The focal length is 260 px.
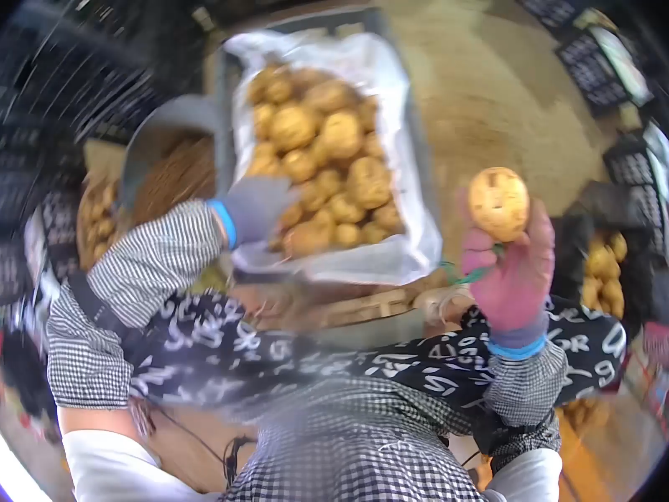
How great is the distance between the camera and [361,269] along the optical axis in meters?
0.353

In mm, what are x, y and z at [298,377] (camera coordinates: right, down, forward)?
(-52, 184, 340)

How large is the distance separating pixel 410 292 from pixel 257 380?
0.471m

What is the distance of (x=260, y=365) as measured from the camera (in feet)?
1.108

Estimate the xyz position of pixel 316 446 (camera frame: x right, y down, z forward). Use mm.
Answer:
(-17, 197, 206)

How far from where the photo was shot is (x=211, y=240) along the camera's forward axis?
247 millimetres

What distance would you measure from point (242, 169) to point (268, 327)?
1.701 ft

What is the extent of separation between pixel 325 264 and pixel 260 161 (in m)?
0.221

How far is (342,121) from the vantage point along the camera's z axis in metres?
0.421

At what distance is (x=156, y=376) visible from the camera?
0.833 feet

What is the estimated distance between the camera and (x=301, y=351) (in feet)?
1.342

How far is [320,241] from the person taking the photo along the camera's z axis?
466 mm

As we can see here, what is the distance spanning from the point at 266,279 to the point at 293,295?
313 millimetres

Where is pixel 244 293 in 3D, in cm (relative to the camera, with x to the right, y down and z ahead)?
(-20.1, 9.6, 55.0)

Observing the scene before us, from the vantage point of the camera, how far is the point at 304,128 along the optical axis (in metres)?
0.419

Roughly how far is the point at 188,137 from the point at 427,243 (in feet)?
2.273

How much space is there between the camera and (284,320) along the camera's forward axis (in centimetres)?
73.5
